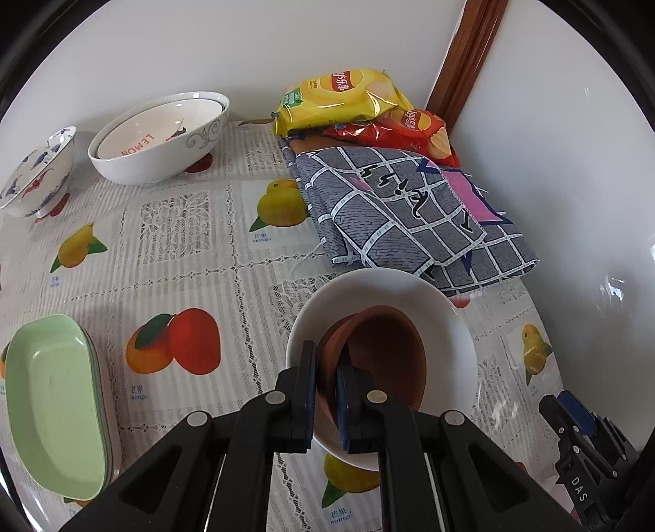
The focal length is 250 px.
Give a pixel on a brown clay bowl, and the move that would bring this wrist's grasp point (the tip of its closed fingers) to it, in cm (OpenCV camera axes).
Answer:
(385,352), offset (3.4, 0.2, 0.1)

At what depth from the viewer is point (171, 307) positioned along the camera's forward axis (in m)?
0.178

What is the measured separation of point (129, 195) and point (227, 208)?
143 mm

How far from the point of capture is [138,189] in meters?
0.234

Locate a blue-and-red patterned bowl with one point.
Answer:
(37,172)

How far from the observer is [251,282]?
0.203 metres

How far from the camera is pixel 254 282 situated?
0.669ft

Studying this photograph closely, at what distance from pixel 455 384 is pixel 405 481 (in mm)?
124

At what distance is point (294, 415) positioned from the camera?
7.0cm

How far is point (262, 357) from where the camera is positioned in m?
0.175

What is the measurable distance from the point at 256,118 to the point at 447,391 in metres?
0.475

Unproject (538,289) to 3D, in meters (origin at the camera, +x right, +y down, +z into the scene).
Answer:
(0.404, 0.009, 0.345)

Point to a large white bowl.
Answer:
(164,139)

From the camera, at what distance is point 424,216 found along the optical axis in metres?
0.246

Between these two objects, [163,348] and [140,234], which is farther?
[140,234]

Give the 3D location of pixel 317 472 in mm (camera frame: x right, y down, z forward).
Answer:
(-4, 131, 140)

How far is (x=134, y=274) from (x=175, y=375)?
0.104m

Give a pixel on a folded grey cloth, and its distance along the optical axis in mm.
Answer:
(409, 213), 239 mm

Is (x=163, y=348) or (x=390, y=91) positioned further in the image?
(x=390, y=91)

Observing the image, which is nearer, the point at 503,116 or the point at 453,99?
the point at 503,116

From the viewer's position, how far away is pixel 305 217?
25.3 centimetres
